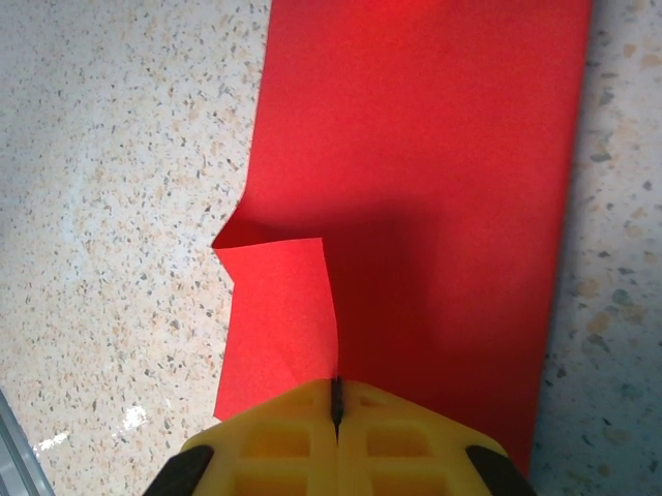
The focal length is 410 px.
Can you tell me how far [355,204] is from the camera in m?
0.11

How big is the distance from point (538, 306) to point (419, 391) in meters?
0.03

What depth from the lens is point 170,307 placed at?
0.16 metres

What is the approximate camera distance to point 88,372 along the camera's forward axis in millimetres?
196

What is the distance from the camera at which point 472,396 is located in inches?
3.58

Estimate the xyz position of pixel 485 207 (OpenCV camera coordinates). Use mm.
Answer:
(34, -10, 91)

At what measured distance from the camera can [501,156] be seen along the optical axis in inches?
3.52

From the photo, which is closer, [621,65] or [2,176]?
[621,65]

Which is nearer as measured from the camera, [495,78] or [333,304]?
[495,78]

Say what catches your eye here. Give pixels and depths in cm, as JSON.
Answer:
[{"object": "red sheet", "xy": [445, 145], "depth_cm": 9.7}]

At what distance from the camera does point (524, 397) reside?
0.279 feet

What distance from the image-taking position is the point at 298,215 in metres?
0.12

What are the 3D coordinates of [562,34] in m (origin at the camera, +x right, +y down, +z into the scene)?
(0.047, -0.045, 0.083)

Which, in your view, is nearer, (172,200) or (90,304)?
(172,200)

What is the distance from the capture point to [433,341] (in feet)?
0.32

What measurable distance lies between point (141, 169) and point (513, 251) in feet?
0.52

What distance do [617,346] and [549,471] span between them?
29 mm

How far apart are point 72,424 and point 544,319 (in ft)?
0.73
